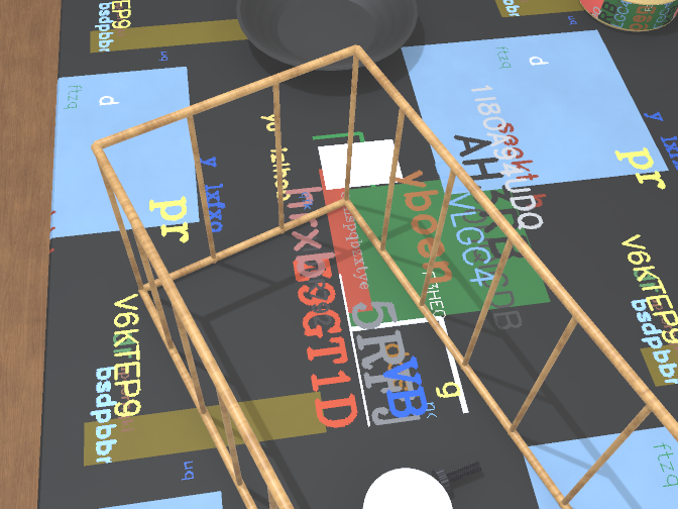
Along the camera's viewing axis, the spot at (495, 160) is 0.579 m out.
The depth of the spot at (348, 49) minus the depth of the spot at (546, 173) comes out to -0.141 m.
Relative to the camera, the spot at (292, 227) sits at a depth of 0.535 m.
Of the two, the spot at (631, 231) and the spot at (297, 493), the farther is the spot at (631, 231).
